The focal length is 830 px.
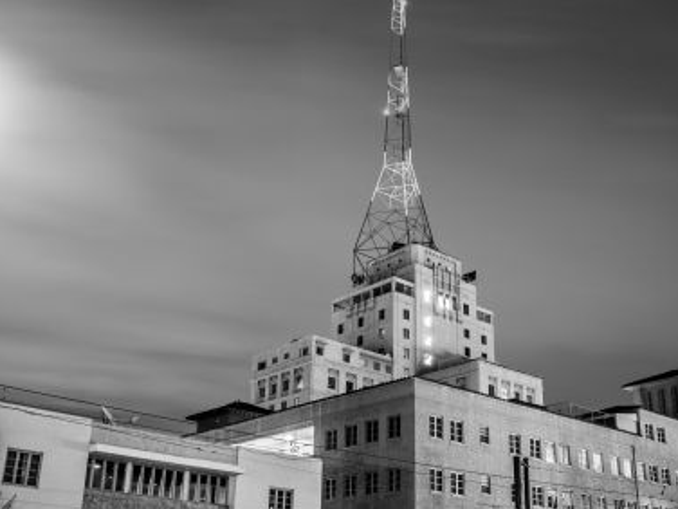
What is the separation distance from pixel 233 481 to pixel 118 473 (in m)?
6.78

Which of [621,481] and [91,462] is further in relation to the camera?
[621,481]

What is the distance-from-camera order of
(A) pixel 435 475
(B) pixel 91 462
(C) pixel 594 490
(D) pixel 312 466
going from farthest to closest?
(C) pixel 594 490 → (A) pixel 435 475 → (D) pixel 312 466 → (B) pixel 91 462

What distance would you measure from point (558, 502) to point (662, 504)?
57.1ft

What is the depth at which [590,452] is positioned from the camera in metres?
73.4

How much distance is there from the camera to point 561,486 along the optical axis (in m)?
68.8

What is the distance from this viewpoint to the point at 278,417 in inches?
2924

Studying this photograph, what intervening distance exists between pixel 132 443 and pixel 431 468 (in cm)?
2470

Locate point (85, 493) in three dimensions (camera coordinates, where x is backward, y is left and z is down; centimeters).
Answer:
(-4136, 1248, 1185)

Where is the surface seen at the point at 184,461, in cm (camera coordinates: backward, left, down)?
(-4516, 832, 1123)

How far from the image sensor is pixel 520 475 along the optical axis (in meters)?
60.7

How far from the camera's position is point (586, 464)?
2851 inches

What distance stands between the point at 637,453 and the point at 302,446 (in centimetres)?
3265

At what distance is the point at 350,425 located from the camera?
6642cm

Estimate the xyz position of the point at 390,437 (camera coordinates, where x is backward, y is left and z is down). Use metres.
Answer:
(-62.23, -3.89, 13.84)

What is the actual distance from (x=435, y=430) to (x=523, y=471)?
7.24m

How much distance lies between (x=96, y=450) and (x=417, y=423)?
86.0 ft

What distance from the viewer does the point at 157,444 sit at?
1760 inches

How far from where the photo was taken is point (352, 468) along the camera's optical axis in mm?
64103

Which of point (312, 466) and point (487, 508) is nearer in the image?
point (312, 466)

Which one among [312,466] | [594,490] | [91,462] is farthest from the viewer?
[594,490]

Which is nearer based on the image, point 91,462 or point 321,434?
point 91,462

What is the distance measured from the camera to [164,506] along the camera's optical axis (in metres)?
44.2
